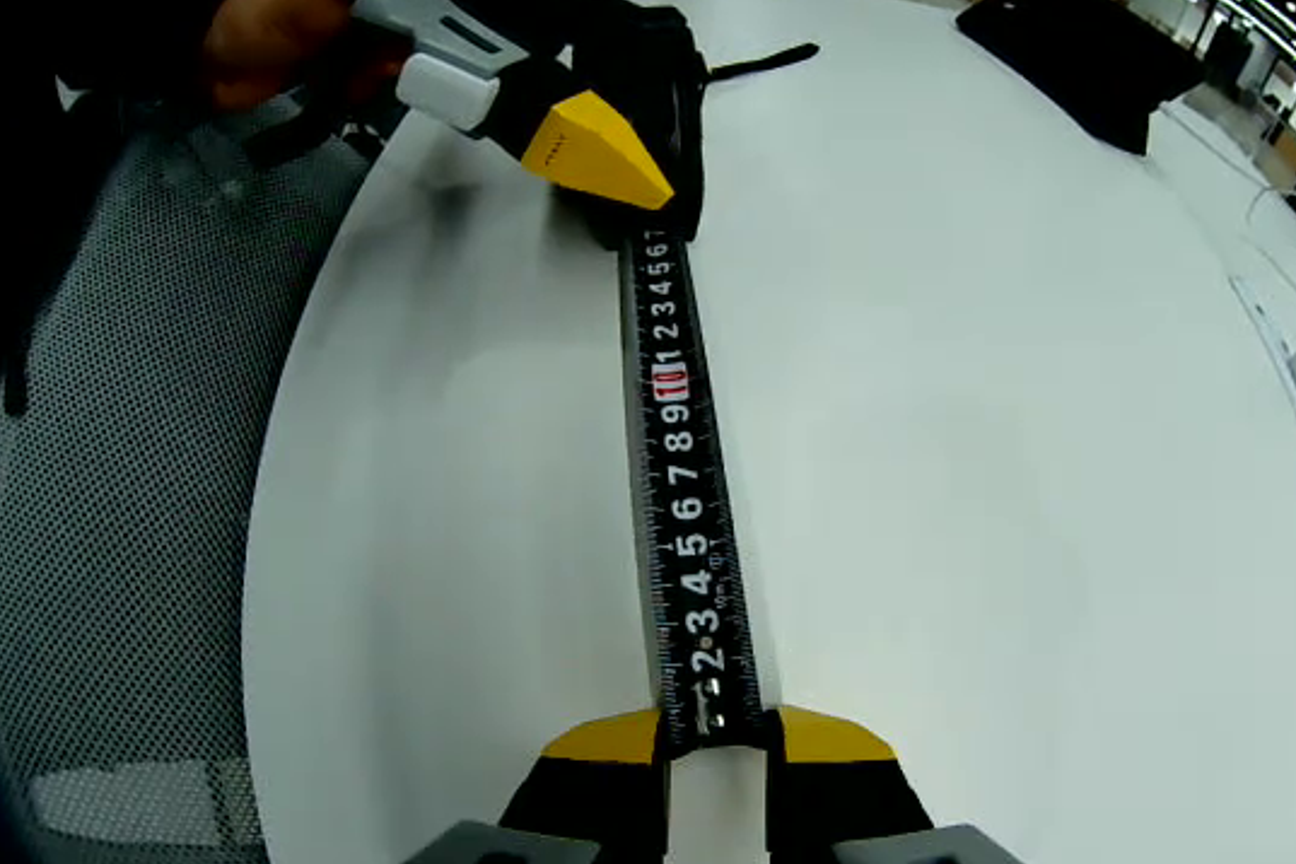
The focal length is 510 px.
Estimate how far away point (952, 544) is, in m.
0.141
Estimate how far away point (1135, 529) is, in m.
0.141
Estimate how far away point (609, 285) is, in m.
0.179
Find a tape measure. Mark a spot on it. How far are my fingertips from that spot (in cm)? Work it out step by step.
Where the fingertips would meet: pixel (733, 689), depth ≈ 12.5 cm
Tape measure: pixel (691, 565), depth ≈ 12.0 cm
Forward = object depth - fingertip depth = 12.0 - 12.5 = -0.5 cm
Right of the fingertips ≈ -1.0 cm
Down from the fingertips ≈ -3.5 cm
Total distance = sqrt(forward^2 + right^2 + down^2) = sqrt((-0.5)^2 + (-1.0)^2 + (-3.5)^2) = 3.7 cm
